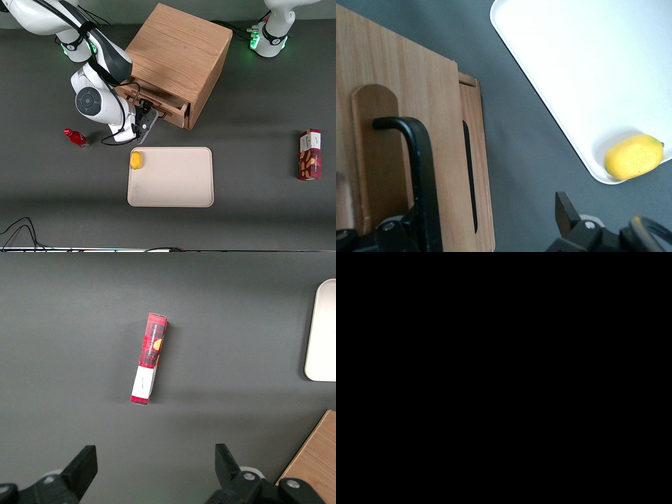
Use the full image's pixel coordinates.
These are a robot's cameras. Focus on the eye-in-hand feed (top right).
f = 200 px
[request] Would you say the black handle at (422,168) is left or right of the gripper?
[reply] My answer: left.
